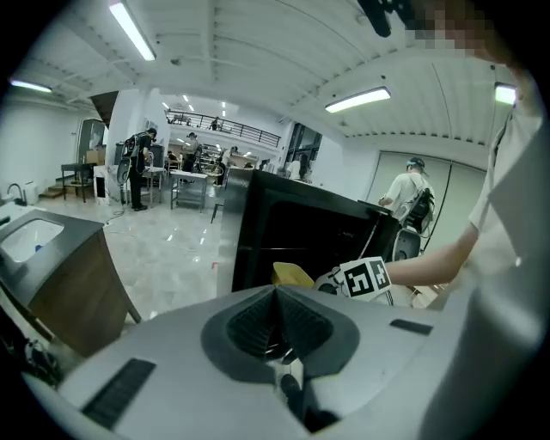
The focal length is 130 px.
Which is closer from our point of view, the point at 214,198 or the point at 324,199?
the point at 324,199

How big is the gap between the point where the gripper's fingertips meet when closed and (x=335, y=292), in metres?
0.233

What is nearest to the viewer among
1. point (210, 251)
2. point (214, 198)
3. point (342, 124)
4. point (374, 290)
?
point (374, 290)

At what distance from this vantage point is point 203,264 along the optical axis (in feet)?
4.524

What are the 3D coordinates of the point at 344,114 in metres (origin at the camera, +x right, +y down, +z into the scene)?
(1.529, -2.337, 2.180)

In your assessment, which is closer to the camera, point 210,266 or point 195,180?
point 210,266

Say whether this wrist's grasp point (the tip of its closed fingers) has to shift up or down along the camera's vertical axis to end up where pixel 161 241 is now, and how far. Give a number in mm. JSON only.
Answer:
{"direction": "down", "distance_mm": 228}

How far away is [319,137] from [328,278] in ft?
16.001

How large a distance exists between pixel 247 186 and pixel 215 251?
174.6cm

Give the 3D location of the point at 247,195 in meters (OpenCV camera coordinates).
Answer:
(-0.035, -0.032, 0.162)

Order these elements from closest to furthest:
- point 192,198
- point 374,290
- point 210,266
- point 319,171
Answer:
point 374,290 → point 210,266 → point 192,198 → point 319,171

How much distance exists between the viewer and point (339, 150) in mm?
3388

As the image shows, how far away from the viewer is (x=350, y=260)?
379mm

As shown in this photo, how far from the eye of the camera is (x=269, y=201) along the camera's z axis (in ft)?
0.563

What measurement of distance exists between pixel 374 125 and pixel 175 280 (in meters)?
4.367

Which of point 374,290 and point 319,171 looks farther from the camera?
point 319,171

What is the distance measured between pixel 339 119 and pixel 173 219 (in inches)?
163.19

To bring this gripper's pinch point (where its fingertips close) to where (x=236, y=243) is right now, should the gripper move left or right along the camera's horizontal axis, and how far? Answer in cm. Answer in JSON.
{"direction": "left", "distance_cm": 6.5}

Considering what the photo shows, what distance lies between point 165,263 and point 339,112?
3.991m

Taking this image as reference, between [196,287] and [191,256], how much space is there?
490 millimetres

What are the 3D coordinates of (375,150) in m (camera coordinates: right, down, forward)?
(2.500, -1.744, 2.524)

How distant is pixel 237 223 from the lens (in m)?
0.193

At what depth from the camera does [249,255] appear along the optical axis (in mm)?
194

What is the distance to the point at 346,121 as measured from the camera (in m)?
2.406

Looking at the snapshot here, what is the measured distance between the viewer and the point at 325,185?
3907mm

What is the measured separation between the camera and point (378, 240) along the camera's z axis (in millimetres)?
325

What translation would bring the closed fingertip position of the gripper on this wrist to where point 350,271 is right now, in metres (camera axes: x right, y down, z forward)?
(0.131, 0.042, 0.101)
